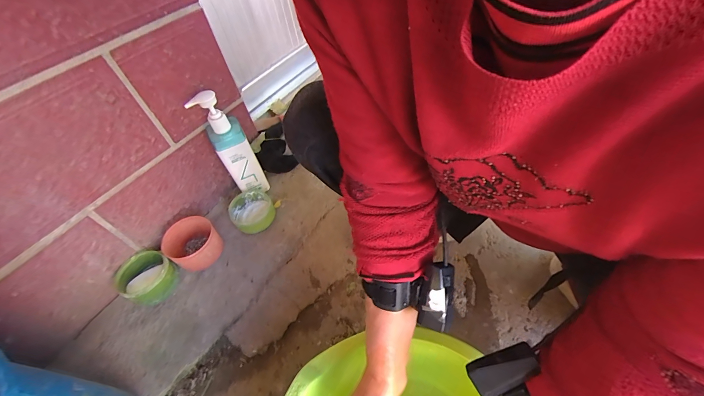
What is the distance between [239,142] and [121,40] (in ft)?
0.833

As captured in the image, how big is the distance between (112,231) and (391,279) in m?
0.598

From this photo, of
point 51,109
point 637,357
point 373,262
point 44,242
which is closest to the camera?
point 637,357

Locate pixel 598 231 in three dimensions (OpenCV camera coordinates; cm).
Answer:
(15.9, 2.2, 19.2)

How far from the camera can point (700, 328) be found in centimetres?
17.4

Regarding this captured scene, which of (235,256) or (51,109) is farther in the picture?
(235,256)

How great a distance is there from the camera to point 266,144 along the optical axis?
0.807m

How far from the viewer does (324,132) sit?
339mm

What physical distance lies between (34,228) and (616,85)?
0.750 meters

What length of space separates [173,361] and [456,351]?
514 millimetres

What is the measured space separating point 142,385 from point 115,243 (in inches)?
11.03

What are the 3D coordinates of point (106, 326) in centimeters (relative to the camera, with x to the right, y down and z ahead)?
(-50.9, 26.6, 61.8)

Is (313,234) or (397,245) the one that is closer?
(397,245)

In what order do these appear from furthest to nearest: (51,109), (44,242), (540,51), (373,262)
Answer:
(44,242) → (51,109) → (373,262) → (540,51)

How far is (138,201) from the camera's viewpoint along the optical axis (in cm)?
62.1

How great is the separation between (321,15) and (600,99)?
0.514 feet

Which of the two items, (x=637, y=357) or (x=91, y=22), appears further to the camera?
(x=91, y=22)

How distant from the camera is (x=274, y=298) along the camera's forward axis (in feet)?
2.032

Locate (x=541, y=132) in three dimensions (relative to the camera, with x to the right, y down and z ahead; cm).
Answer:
(10.2, -3.5, 15.9)

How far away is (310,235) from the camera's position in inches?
27.74

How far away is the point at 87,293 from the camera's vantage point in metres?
0.604

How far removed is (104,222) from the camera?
583mm

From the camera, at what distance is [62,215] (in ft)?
1.717
